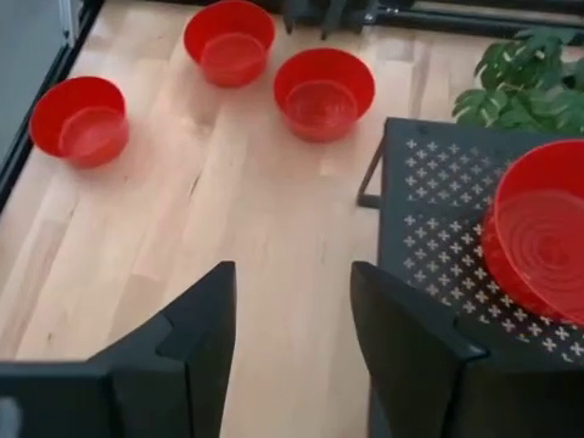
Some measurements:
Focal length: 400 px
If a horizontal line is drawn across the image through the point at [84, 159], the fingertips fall below it.
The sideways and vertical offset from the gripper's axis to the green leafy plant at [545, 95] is 11.1 in to the right and 1.4 in up.
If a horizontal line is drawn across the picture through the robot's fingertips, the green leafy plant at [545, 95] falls above it.
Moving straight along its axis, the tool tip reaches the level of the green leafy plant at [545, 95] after 12.3 in.
